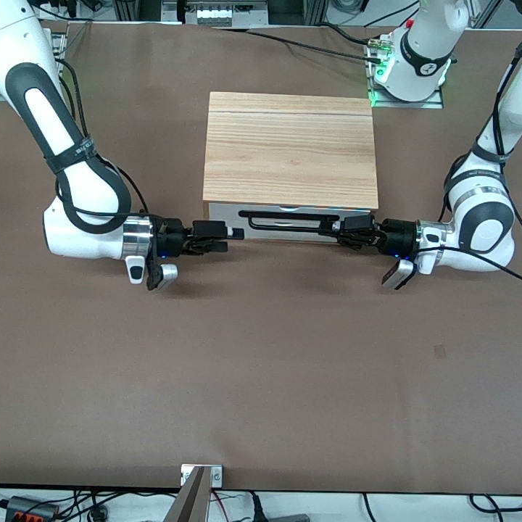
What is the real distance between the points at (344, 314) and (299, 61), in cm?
71.1
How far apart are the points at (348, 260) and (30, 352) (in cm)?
75.6
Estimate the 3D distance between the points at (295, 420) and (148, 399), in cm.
31.5
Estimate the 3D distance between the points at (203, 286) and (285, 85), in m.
0.599
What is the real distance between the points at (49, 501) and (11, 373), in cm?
27.6
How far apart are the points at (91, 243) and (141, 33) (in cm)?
80.3
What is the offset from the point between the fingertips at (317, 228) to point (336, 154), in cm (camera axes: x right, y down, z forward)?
3.9, -15.1, -0.4
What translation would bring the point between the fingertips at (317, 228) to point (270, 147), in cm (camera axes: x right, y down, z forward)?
-9.5, -16.5, 0.1
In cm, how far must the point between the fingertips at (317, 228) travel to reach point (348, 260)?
19.4
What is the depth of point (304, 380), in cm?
102.9
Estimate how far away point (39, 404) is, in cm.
101.3
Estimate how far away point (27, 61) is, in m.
0.646
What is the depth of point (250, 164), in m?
0.958
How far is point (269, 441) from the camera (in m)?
0.992
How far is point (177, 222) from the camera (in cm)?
86.8
